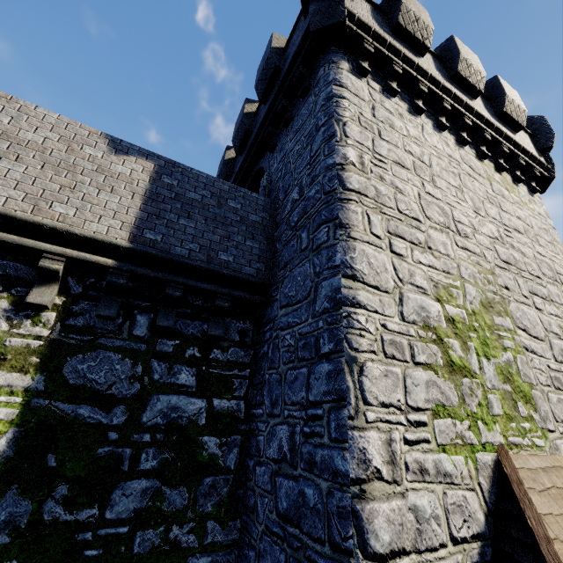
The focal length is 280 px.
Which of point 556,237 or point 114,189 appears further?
point 556,237

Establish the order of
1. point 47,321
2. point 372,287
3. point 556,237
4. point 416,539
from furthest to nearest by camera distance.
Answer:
1. point 556,237
2. point 47,321
3. point 372,287
4. point 416,539

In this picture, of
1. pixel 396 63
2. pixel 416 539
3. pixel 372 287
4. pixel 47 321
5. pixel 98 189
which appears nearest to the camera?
pixel 416 539

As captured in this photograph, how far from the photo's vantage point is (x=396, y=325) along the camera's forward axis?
4.25 m

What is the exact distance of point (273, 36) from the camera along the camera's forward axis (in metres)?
9.45

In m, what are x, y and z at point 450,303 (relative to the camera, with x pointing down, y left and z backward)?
(0.41, -3.09, -5.13)

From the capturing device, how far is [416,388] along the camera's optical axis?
13.0 ft

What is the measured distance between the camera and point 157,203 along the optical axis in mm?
5926

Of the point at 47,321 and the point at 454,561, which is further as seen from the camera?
the point at 47,321

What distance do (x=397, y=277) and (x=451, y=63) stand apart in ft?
29.2

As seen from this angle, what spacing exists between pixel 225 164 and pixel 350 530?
1342 cm

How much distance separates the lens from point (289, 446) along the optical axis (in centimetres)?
414

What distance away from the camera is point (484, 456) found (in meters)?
4.06

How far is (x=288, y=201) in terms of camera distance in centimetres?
683

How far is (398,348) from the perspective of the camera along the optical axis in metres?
4.07

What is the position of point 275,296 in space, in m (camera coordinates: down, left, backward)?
(0.33, 0.12, -6.03)

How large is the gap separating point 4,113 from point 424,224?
27.1ft

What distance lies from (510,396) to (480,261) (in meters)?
2.86

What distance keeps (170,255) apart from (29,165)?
9.33ft

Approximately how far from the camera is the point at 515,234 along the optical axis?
790cm

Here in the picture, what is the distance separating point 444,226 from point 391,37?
19.3ft

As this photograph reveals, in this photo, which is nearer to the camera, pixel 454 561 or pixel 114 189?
pixel 454 561

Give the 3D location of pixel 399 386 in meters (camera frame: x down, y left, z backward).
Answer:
(1.43, -1.61, -3.82)
